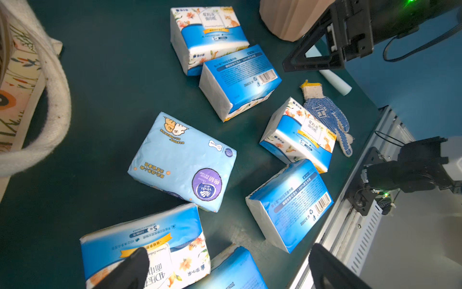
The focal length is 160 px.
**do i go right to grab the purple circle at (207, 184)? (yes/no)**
no

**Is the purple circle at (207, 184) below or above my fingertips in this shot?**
In the shot, the purple circle at (207, 184) is above the fingertips.

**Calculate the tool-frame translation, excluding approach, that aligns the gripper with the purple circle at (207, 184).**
Go 30 mm to the left and 57 mm down.

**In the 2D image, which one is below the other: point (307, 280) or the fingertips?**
In the 2D image, point (307, 280) is below the fingertips.

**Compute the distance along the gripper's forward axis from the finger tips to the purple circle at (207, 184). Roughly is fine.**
The purple circle at (207, 184) is 127 mm ahead.

